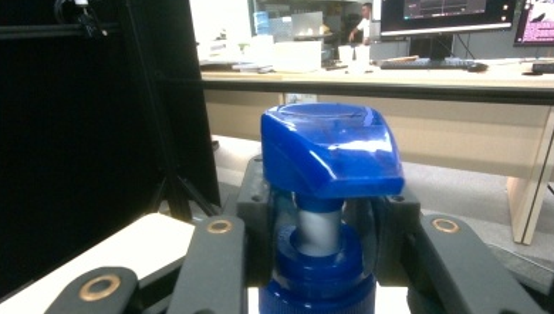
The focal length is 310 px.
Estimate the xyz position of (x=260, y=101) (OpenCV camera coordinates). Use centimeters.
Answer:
(-9.0, -31.2, 174.6)

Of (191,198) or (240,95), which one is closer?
(191,198)

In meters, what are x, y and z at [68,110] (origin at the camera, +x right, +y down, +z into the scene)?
(-0.793, -0.179, 1.191)

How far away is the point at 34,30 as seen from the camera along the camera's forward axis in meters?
1.054

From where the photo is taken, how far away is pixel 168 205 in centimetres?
163.3

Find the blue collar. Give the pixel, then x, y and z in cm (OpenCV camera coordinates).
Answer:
(316, 279), at (1.0, 3.2, 8.0)

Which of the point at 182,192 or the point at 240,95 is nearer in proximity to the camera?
the point at 182,192

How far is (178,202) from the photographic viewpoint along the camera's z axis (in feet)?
5.236

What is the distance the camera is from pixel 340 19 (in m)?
4.653

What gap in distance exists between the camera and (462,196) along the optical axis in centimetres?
176.2

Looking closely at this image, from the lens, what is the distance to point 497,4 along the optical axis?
4.432 ft

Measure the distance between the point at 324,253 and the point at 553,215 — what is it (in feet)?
6.754

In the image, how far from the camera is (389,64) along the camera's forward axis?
5.124 feet

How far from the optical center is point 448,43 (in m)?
1.638

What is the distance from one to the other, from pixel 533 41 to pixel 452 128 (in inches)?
20.32

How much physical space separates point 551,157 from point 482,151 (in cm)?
23.9

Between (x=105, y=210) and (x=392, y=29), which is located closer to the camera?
(x=105, y=210)

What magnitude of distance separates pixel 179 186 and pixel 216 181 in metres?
0.199
